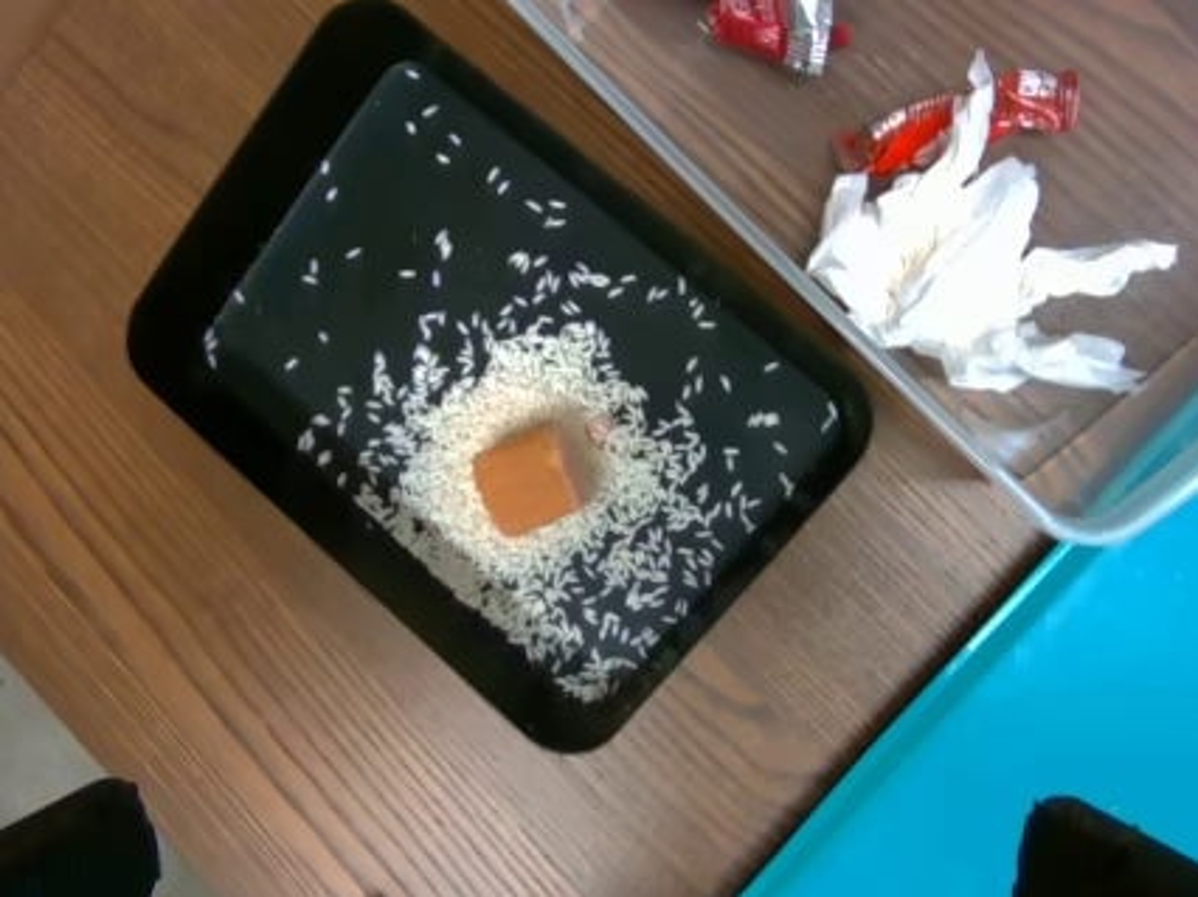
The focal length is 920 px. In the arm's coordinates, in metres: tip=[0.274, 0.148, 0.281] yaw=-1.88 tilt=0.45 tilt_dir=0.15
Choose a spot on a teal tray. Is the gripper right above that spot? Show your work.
Teal tray: at (1176, 687)
Going straight down, the gripper lands at: (729, 553)
Gap right in the picture ≈ 0.169 m
Gap up in the picture ≈ -0.045 m
Picture right, in the arm's axes = (cos(yaw), sin(yaw)) = (cos(-1.88), sin(-1.88)) = (-0.304, -0.953)
Picture up, in the arm's axes = (-sin(yaw), cos(yaw)) = (0.953, -0.304)
Move = gap right × picture right + gap up × picture up = 0.169 × (-0.304, -0.953) + (-0.045) × (0.953, -0.304) = (-0.094, -0.147) m
New position = tip + move = (0.274, 0.148) + (-0.094, -0.147) = (0.180, 0.001) m
Length of the move = √((-0.094)² + (-0.147)²) = 0.174 m
Lined up (within 0.02 m)? 0.174 ≥ 0.02, so no
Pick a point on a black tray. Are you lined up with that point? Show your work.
Black tray: at (232, 395)
Going straight down, the gripper lands at: (729, 553)
Gap right in the picture ≈ -0.228 m
Gap up in the picture ≈ 0.066 m
Picture right, in the arm's axes = (cos(yaw), sin(yaw)) = (cos(-1.88), sin(-1.88)) = (-0.304, -0.953)
Picture up, in the arm's axes = (-sin(yaw), cos(yaw)) = (0.953, -0.304)
Move = gap right × picture right + gap up × picture up = -0.228 × (-0.304, -0.953) + 0.066 × (0.953, -0.304) = (0.132, 0.197) m
New position = tip + move = (0.274, 0.148) + (0.132, 0.197) = (0.406, 0.345) m
Length of the move = √(0.132² + 0.197²) = 0.237 m
Lined up (within 0.02 m)? 0.237 ≥ 0.02, so no
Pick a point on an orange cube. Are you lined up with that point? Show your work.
Orange cube: at (532, 473)
Going straight down, the gripper lands at: (729, 553)
Gap right in the picture ≈ -0.076 m
Gap up in the picture ≈ 0.032 m
Picture right, in the arm's axes = (cos(yaw), sin(yaw)) = (cos(-1.88), sin(-1.88)) = (-0.304, -0.953)
Picture up, in the arm's axes = (-sin(yaw), cos(yaw)) = (0.953, -0.304)
Move = gap right × picture right + gap up × picture up = -0.076 × (-0.304, -0.953) + 0.032 × (0.953, -0.304) = (0.054, 0.063) m
New position = tip + move = (0.274, 0.148) + (0.054, 0.063) = (0.328, 0.211) m
Length of the move = √(0.054² + 0.063²) = 0.083 m
Lined up (within 0.02 m)? 0.083 ≥ 0.02, so no
